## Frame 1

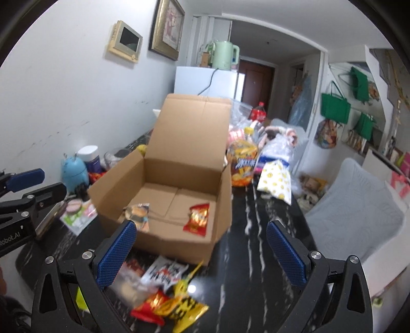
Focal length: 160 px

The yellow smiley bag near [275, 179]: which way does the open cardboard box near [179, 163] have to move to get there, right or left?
Right

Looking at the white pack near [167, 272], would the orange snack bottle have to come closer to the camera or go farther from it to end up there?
Closer

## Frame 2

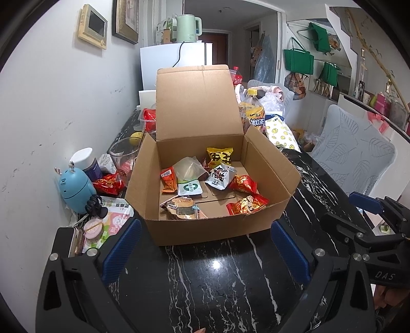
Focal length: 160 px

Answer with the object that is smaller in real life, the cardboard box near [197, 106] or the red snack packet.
The red snack packet

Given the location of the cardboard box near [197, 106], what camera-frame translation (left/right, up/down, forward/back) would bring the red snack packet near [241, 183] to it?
Left: 100 mm, up: 203 mm, forward: 60 mm

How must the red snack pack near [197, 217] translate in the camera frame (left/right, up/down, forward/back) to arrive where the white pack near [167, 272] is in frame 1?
Left: 51 mm, down: 71 mm, back: 125 mm

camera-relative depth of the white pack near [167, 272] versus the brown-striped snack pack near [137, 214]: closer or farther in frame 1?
Closer

